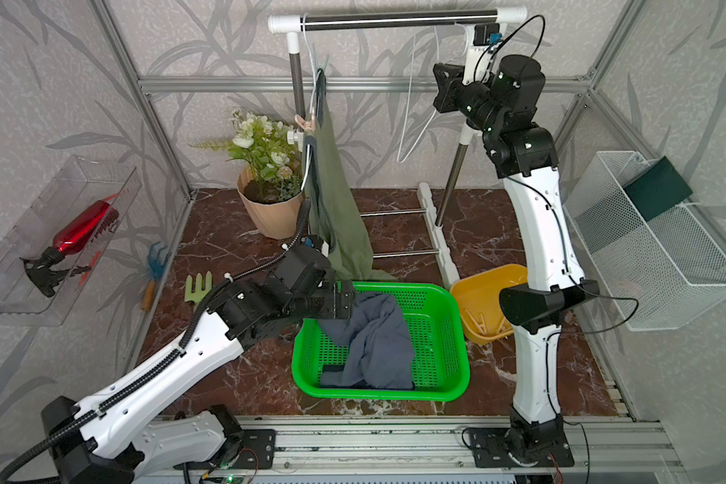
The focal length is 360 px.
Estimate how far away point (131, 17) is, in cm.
84.6
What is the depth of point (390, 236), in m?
1.11
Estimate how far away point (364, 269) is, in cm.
97.1
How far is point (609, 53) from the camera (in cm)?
88.6
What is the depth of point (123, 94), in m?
0.93
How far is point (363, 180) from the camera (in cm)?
124.6
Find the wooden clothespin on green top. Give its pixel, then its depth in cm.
(305, 126), 62.6 cm
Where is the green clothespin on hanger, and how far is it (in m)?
(326, 66), 0.841 m
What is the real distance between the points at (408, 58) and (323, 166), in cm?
40.3
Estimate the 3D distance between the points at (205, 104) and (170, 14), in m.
0.24
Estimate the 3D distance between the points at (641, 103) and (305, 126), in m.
0.79
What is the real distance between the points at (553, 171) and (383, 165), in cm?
70.0
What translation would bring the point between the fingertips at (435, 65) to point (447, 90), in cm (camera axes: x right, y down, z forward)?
0.1, 7.7, -7.9
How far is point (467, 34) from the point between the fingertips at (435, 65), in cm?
11.1
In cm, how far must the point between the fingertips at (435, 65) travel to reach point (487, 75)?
13.0
